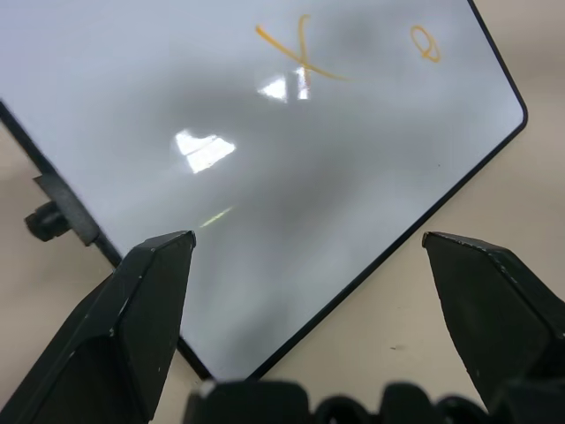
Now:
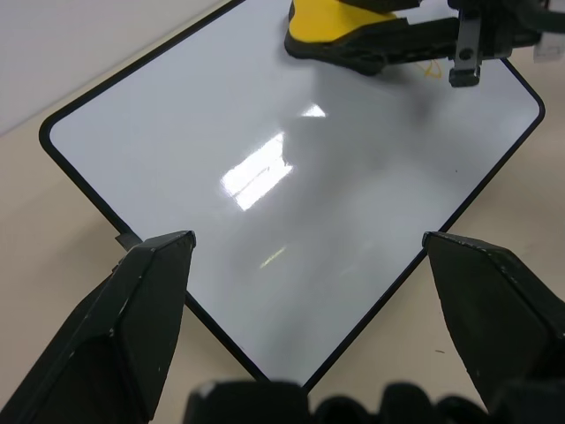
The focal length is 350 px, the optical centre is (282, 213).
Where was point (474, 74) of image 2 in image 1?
moved
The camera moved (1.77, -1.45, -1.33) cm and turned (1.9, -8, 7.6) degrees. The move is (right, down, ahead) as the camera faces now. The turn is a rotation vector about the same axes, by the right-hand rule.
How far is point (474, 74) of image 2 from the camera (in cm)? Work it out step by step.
In image 1: it moved, so can't triangulate
Estimated depth ≈ 16.1 cm
